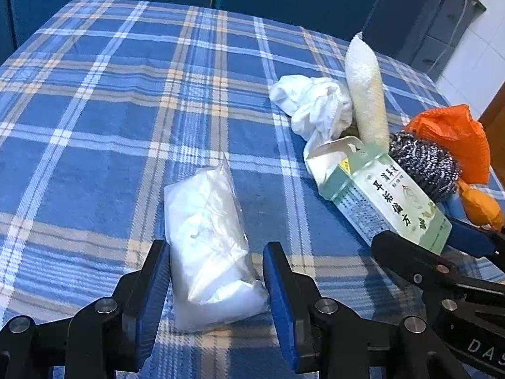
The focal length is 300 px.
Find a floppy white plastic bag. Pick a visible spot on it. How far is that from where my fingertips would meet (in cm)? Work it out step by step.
Where the fingertips would meet: at (218, 249), depth ≈ 13.1 cm
Floppy white plastic bag: at (209, 242), depth ≈ 11.3 cm
Forward = object depth − fingertip depth = 11.3 − 13.1 = -1.8 cm
Right of the fingertips ≈ -0.4 cm
Down from the fingertips ≈ -0.8 cm
Total distance = √(forward² + right² + down²) = √((-1.8)² + (-0.4)² + (-0.8)²) = 2.0 cm
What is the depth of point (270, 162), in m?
0.19
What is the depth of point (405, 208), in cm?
15.0
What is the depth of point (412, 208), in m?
0.15
